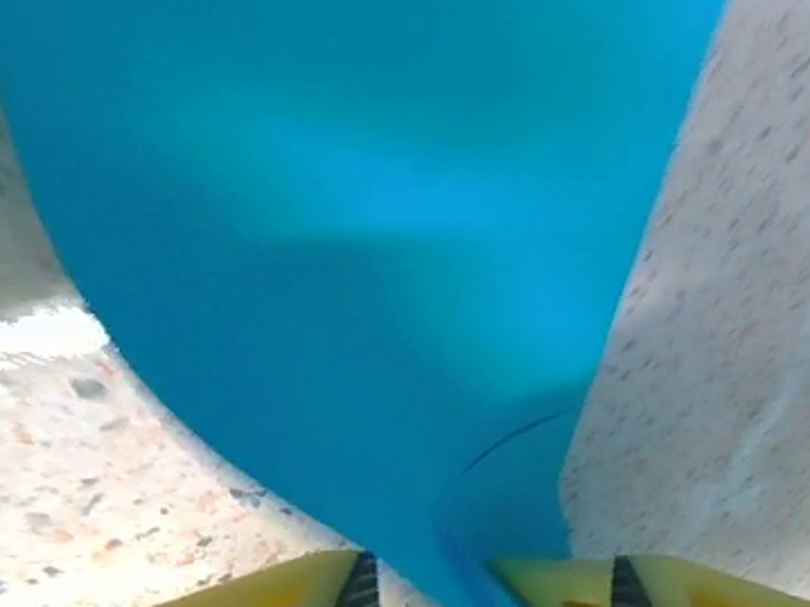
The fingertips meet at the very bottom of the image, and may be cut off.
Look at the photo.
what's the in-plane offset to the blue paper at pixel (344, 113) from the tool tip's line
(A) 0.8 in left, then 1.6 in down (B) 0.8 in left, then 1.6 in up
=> B
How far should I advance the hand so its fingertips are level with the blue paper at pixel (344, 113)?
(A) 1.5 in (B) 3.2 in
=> A
